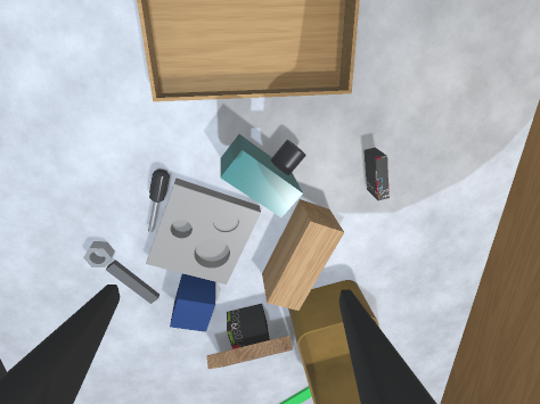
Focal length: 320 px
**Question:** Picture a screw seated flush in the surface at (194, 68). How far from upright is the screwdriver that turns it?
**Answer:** 0 deg

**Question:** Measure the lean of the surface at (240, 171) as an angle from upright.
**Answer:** 90 deg

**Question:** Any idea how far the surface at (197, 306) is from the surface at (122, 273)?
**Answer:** 4.8 inches

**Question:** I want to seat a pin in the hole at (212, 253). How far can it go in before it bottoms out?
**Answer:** 0.7 inches

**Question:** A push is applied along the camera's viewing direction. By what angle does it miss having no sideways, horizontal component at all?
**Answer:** 28 deg

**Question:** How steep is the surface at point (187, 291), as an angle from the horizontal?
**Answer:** 90 deg

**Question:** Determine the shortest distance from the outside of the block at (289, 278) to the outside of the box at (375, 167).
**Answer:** 2.4 inches

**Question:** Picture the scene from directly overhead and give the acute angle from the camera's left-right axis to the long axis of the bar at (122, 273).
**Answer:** 53 deg

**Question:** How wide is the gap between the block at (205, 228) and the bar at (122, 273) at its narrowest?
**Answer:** 1.6 inches

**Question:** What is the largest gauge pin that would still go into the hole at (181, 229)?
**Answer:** 1.2 inches

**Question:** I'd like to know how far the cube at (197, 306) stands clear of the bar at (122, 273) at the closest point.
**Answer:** 1.0 inches

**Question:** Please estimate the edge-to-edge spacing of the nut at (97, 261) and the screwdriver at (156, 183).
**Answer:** 2.5 inches

